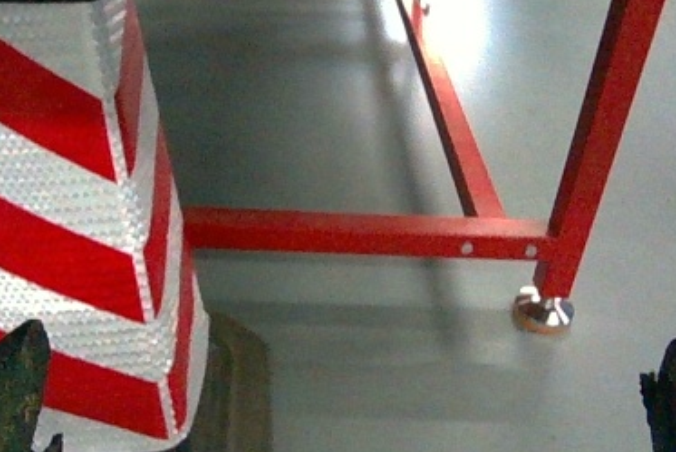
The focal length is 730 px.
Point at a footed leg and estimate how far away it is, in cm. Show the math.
Position in the image: (542, 313)
Edges: (513, 301), (569, 326)
Apparent span = √((569 - 513)² + (326 - 301)²) = 61 px
Actual span ≈ 7.4 cm
Depth = focal length × actual span / apparent span = 730 × 7.4 / 61 = 88.6 cm
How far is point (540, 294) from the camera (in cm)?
92.7
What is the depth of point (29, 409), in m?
0.088
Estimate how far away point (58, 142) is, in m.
0.527
